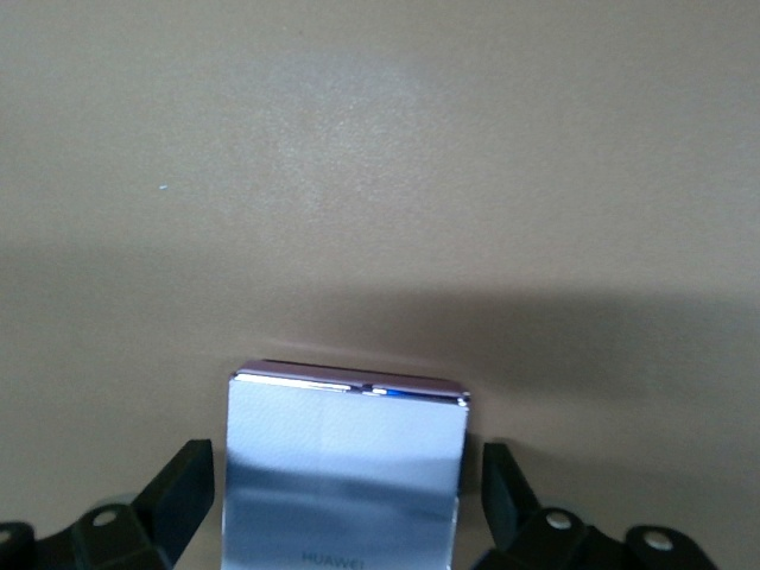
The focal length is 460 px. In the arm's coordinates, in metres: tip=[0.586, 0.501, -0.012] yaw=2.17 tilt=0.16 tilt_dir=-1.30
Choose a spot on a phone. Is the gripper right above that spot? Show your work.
Phone: at (344, 457)
Going straight down, the gripper lands at: (352, 454)
Offset right in the image ≈ 0.003 m
Offset up in the image ≈ 0.010 m
Image right, in the arm's axes = (cos(yaw), sin(yaw)) = (cos(2.17), sin(2.17)) = (-0.564, 0.826)
Image up, in the arm's axes = (-sin(yaw), cos(yaw)) = (-0.826, -0.564)
Move = offset right * image right + offset up * image up = 0.003 * (-0.564, 0.826) + 0.010 * (-0.826, -0.564) = (-0.010, -0.003) m
Goal = tip + move = (0.586, 0.501) + (-0.010, -0.003) = (0.576, 0.498) m
Length of the move = sqrt((-0.010)^2 + (-0.003)^2) = 0.010 m
Lined up (within 0.02 m)? 0.010 < 0.02, so yes
